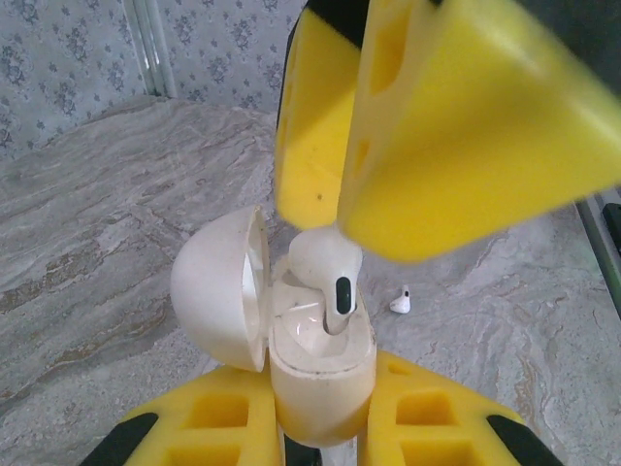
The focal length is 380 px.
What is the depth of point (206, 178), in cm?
47.4
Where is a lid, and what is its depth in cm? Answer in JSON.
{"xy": [220, 269], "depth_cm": 6.9}
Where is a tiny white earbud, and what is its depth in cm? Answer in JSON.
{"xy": [400, 306], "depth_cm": 31.0}
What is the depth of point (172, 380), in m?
0.267
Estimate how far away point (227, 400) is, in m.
0.072
